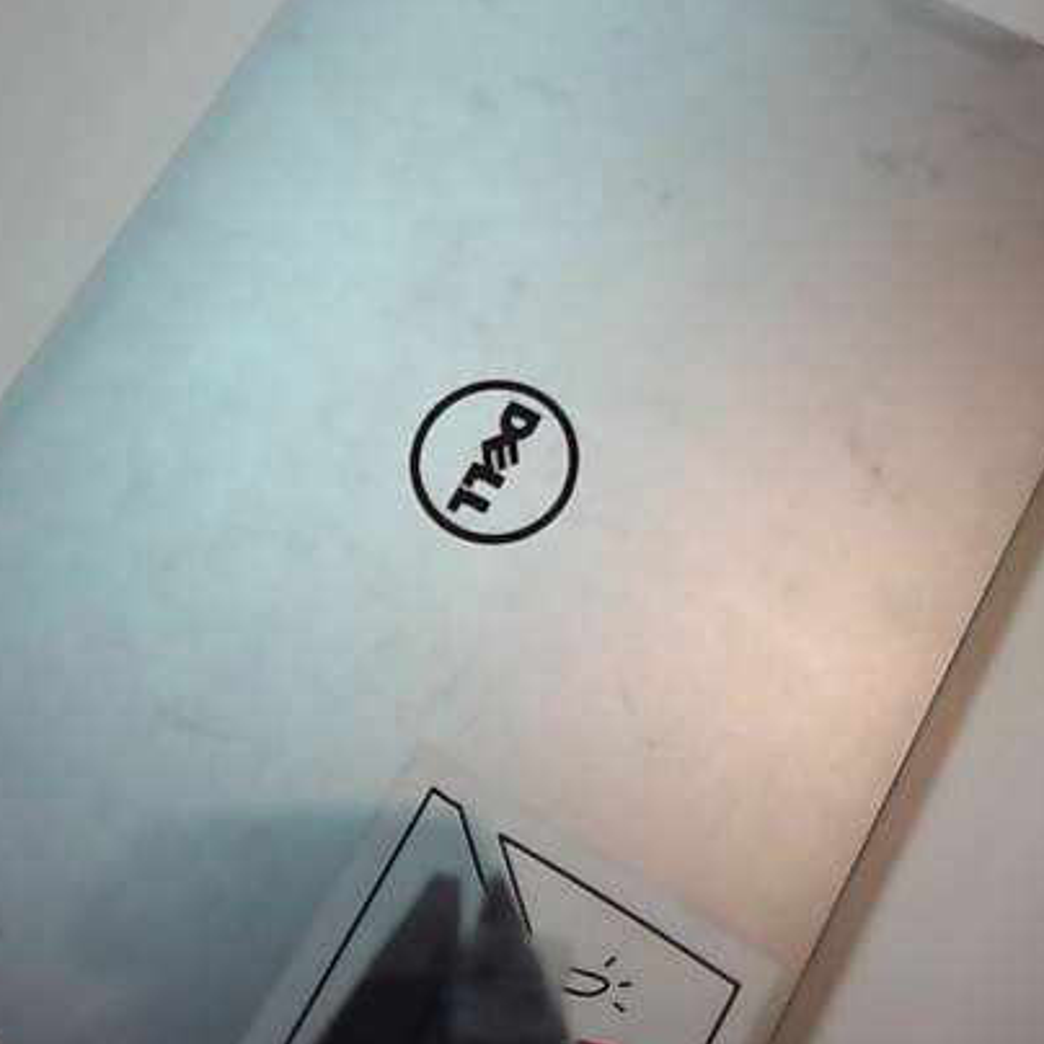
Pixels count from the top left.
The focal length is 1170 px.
width (the round dark logo at (494, 448)) (m) = 0.039
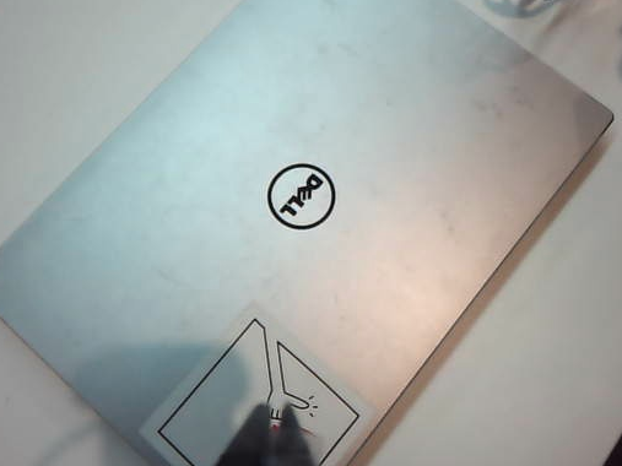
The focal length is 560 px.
width (the silver laptop at (277, 237)) (m) = 0.225
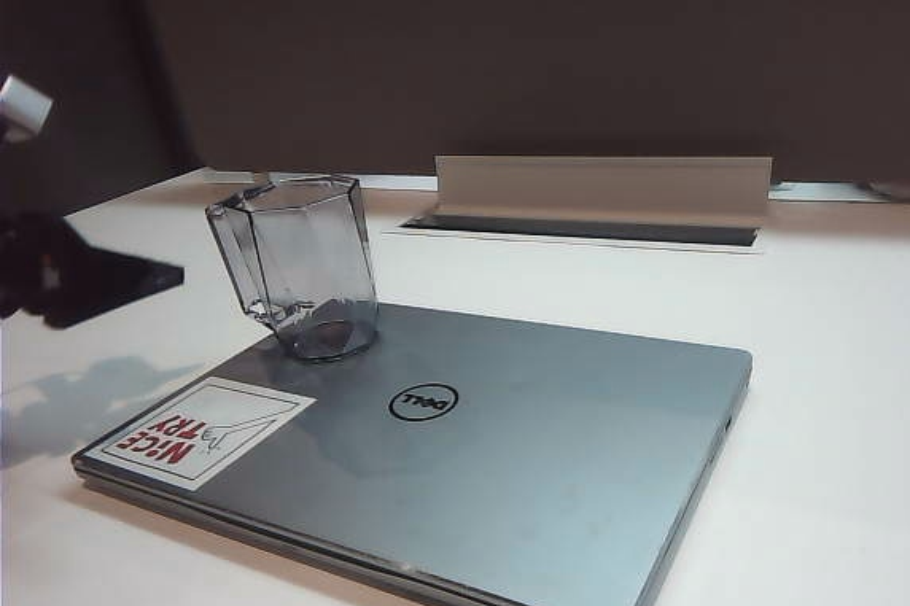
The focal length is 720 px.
width (the cup at (291, 237)) (m) = 0.089
